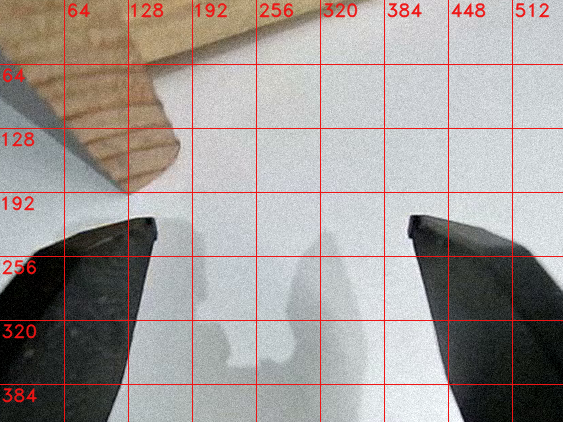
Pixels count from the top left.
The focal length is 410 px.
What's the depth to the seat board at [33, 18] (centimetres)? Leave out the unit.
9.2
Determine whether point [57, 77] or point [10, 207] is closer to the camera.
point [57, 77]
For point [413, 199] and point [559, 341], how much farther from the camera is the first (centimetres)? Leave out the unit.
9.4
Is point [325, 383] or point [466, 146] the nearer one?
point [325, 383]
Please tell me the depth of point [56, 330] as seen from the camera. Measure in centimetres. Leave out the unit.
6.5
